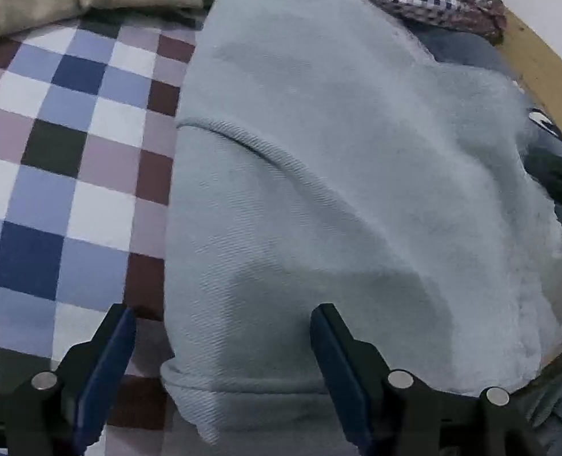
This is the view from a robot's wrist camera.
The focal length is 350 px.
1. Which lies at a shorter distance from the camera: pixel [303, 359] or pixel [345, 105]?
Pixel [303, 359], I think.
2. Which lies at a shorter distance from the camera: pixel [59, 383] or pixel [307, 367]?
Pixel [59, 383], I think.
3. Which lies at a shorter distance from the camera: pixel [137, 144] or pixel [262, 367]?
Pixel [262, 367], I think.
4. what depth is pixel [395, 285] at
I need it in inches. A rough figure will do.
Looks like 6 inches.
